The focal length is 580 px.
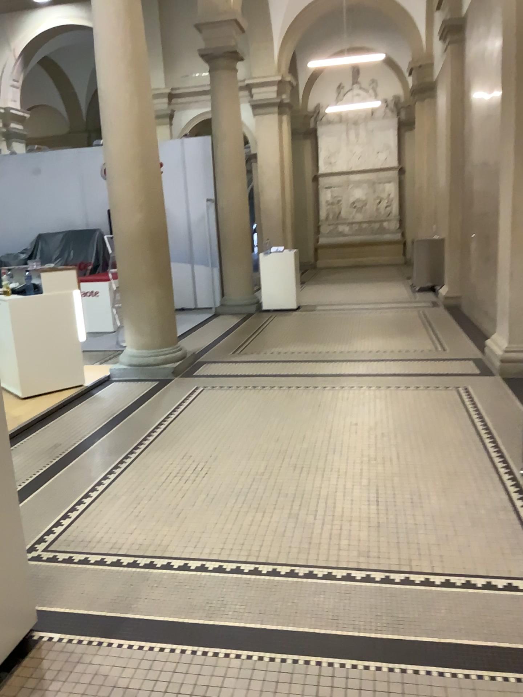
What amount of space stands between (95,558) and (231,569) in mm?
647

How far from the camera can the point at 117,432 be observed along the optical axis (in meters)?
4.34

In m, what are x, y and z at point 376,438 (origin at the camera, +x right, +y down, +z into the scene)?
(0.79, 0.67, 3.96)

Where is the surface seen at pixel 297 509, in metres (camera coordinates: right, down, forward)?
(0.19, 0.89, 3.05)

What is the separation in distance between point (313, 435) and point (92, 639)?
7.25ft

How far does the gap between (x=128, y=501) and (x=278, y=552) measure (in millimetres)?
1017

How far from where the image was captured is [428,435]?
3955 mm

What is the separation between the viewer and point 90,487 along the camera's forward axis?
343 centimetres

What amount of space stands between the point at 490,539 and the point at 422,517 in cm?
34

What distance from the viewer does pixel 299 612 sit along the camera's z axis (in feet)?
7.33

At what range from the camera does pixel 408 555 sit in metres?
2.56

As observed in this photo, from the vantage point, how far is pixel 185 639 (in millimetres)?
2119

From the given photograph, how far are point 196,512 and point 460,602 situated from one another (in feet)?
4.58

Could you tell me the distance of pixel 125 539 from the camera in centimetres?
283

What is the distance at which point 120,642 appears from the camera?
213 centimetres

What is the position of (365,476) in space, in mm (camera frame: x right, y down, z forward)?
(612, 794, 3395)

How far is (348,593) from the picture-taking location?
233 centimetres
